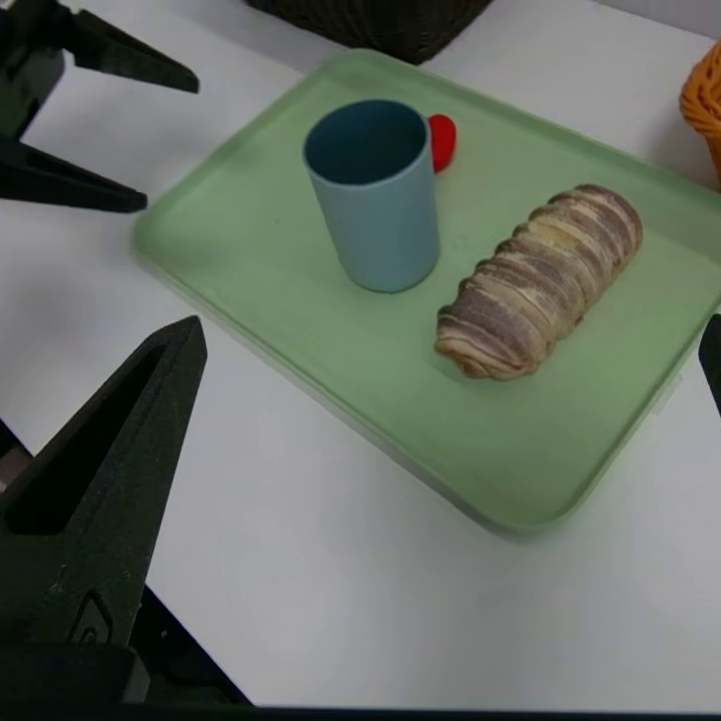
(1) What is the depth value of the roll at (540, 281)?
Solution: ~370 mm
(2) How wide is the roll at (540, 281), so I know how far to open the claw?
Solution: ~67 mm
